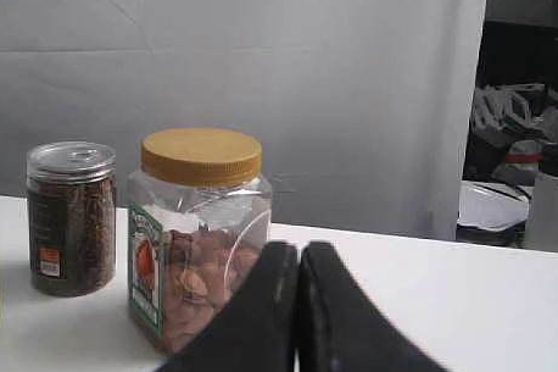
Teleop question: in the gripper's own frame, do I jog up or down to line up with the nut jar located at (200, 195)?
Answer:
Go down.
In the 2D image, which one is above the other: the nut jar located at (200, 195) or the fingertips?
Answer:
The nut jar located at (200, 195) appears above the fingertips in the 2D image.
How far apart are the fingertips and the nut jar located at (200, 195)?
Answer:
I'd put it at 13.1 in.
